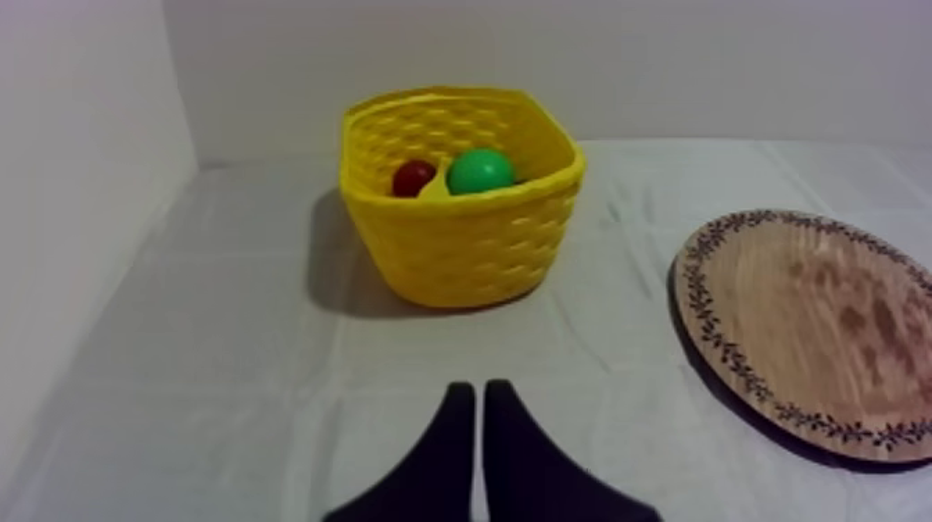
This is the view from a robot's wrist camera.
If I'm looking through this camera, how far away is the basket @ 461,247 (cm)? 36.8 cm.
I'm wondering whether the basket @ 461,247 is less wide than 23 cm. Yes.
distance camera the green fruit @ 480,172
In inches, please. 19.1 in.
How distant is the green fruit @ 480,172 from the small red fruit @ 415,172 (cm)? 6.4 cm.
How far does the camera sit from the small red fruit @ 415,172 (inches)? 19.9 in.
